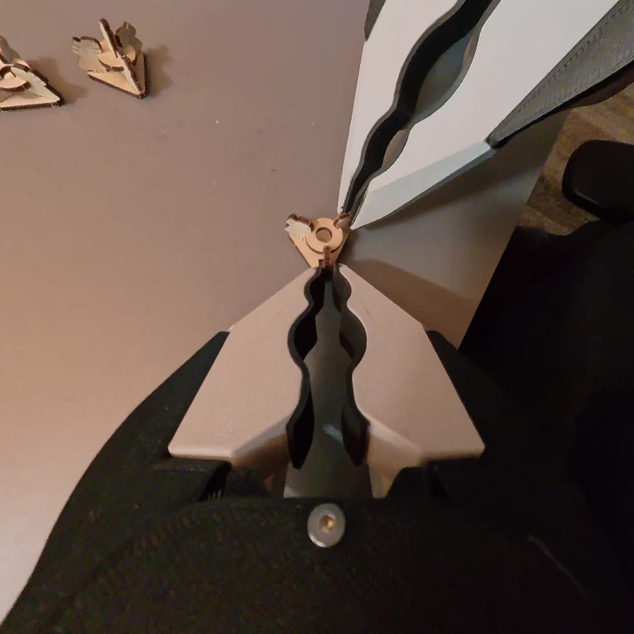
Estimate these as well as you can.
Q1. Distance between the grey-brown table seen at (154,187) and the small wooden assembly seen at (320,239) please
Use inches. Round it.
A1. 3 inches

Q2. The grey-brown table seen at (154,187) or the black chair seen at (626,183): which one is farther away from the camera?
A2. the black chair

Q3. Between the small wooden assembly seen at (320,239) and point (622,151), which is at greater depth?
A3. point (622,151)

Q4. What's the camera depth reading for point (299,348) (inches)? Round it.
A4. 4 inches

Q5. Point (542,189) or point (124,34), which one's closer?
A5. point (124,34)

